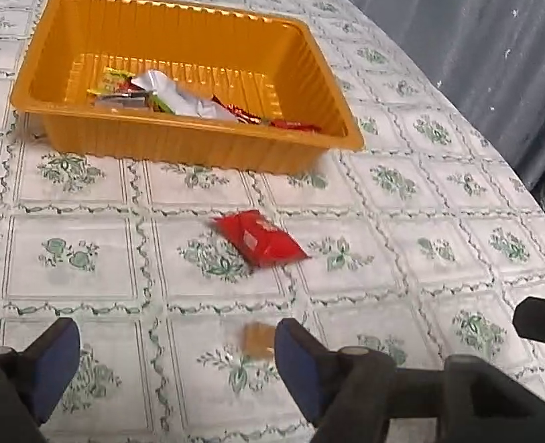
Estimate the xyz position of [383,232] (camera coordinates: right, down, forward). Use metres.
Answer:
(0.096, 0.009, 0.423)

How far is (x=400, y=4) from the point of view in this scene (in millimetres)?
1033

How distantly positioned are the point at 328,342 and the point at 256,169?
166mm

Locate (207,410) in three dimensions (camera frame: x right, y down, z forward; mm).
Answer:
(-33, 106, 266)

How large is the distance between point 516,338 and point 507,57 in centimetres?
112.8

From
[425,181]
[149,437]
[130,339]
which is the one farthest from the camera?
[425,181]

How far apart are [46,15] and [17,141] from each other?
0.421 feet

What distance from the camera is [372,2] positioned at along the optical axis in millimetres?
1023

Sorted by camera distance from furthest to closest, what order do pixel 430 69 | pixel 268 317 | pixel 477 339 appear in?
pixel 430 69
pixel 477 339
pixel 268 317

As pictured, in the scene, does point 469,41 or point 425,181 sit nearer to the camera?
point 425,181

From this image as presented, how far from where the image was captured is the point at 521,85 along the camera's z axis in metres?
1.28

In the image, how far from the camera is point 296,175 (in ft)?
1.45

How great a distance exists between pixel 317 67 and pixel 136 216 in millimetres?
231

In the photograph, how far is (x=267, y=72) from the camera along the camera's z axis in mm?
534

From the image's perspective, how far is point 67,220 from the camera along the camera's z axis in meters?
0.33

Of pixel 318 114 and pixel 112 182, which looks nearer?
pixel 112 182

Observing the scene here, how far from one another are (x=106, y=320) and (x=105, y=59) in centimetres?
30.8

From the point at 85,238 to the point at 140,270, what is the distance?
1.76 inches

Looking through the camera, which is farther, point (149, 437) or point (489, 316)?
point (489, 316)

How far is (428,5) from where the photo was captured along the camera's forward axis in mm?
1029

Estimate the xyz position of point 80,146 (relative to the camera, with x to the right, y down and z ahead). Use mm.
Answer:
(-149, -59, 368)

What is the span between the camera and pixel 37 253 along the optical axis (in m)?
0.30

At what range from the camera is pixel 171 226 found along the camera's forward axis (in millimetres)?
355
